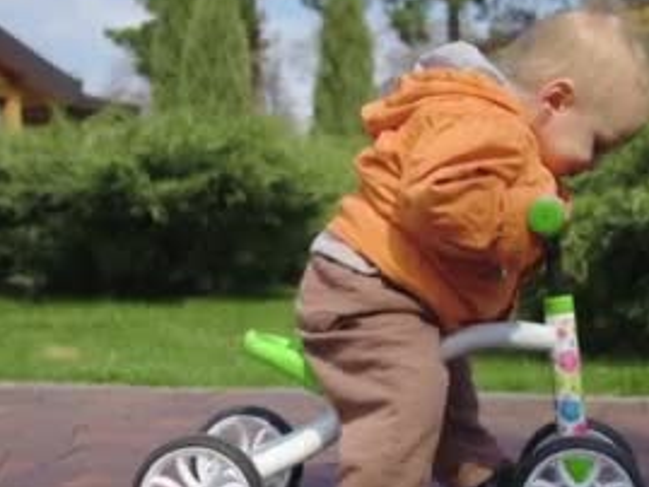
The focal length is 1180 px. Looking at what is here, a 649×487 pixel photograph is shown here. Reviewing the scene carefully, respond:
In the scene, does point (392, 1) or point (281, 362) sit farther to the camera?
point (392, 1)

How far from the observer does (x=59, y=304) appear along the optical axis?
10.2 metres

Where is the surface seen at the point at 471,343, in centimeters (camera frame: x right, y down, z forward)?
(31, 21, 250)

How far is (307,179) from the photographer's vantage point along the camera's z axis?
10182mm

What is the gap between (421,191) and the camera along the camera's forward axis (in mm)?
2198

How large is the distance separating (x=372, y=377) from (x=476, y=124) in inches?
22.4

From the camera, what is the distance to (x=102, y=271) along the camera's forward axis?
34.5 feet

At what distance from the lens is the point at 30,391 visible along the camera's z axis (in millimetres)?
5351

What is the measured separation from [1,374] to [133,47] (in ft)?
79.5

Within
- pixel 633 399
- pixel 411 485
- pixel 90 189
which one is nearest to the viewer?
pixel 411 485

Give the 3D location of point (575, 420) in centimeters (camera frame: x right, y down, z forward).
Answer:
(55, 39, 256)

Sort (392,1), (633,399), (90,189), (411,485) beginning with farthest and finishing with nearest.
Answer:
(392,1) > (90,189) > (633,399) > (411,485)

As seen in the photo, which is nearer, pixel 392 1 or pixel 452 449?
pixel 452 449

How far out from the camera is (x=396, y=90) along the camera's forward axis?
99.2 inches

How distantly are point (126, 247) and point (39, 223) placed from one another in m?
0.87

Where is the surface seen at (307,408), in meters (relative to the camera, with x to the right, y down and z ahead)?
(-0.07, 0.69, 4.93)

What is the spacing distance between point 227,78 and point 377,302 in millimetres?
12684

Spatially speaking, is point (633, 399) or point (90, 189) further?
point (90, 189)

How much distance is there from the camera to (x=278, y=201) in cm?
1015

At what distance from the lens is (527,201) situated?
88.5 inches

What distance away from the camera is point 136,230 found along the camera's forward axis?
1026 centimetres

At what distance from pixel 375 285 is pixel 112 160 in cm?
757

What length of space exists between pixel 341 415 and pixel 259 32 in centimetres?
2619
